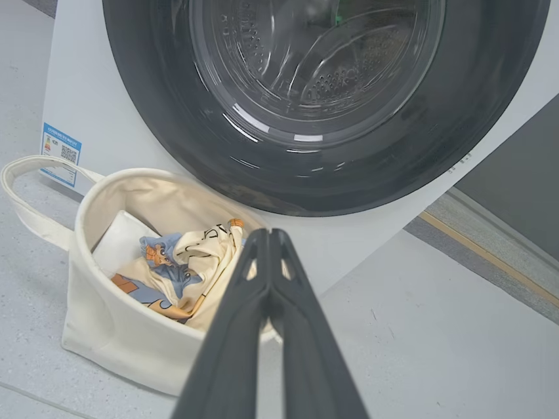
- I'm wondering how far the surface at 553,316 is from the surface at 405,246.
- approx. 1008 mm
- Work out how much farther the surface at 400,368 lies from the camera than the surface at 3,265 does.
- approx. 299 mm
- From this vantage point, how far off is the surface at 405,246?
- approx. 1241 mm
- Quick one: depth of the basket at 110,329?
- approx. 396 mm
